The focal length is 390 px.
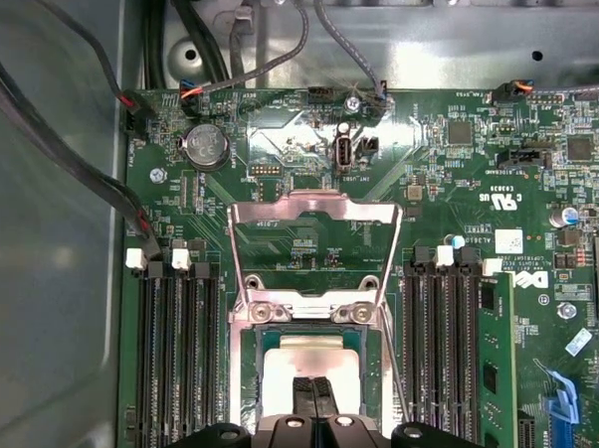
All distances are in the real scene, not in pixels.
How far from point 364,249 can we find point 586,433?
0.119 meters

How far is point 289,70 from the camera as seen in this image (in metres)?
0.209

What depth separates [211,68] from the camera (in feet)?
0.679

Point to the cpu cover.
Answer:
(315, 201)

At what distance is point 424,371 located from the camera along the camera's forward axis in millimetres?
180

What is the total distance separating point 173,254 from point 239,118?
74mm

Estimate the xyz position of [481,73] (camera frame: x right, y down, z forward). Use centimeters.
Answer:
(9.7, -8.0, 20.9)

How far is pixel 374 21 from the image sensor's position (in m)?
0.213

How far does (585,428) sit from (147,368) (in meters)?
0.191

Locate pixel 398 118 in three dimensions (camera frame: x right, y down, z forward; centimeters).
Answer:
(4.8, -5.2, 19.3)

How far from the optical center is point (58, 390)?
0.141 m

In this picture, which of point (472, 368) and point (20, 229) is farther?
point (472, 368)

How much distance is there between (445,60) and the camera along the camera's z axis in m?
0.210

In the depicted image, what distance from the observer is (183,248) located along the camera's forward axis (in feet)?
0.559

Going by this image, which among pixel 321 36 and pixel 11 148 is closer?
pixel 11 148

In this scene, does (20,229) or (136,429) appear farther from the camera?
(136,429)

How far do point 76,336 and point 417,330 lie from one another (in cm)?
14.6

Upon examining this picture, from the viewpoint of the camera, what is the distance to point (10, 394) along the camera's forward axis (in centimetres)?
11.8
